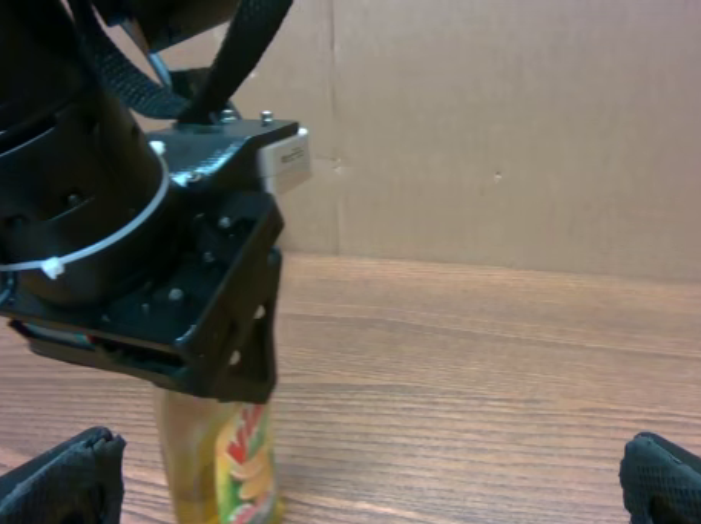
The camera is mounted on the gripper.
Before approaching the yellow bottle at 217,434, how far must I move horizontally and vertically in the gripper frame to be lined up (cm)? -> left 7.6 cm, down 8.8 cm
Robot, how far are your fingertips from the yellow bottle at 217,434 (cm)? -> 15.4 cm
